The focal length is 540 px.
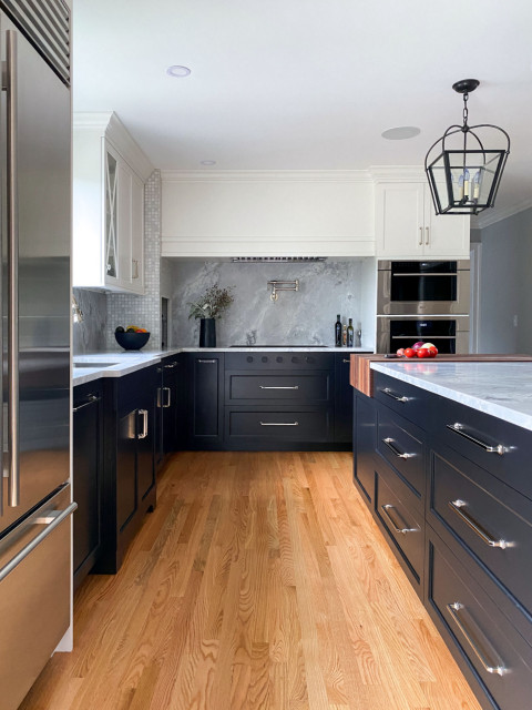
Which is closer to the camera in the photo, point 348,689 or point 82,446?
point 348,689

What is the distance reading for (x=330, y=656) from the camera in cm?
170

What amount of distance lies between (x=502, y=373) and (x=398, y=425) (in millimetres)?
466

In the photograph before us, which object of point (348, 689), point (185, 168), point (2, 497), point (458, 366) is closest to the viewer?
point (2, 497)

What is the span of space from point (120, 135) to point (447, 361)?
257 centimetres

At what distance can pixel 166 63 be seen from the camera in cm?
276

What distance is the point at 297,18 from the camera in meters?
2.37

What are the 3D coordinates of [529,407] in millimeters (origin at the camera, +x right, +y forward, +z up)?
(594, 1215, -119)

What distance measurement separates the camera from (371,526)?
9.26 feet

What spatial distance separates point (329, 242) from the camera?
15.0 ft

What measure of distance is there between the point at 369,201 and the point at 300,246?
0.70 m

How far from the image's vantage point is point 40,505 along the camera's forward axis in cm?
145

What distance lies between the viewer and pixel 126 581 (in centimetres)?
219

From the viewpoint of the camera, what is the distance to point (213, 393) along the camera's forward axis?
4.51m

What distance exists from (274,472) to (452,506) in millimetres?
2402

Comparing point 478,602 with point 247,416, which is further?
point 247,416

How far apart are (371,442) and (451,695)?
4.66 feet

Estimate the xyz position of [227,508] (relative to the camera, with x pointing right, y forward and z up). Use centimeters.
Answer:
(-22, 309, -88)

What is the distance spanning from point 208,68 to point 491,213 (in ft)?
14.3

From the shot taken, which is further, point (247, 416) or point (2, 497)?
point (247, 416)

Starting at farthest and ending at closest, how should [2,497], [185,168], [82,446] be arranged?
[185,168], [82,446], [2,497]

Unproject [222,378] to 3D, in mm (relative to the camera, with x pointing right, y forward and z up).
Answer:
(-366, 4500, -199)

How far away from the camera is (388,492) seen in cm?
247
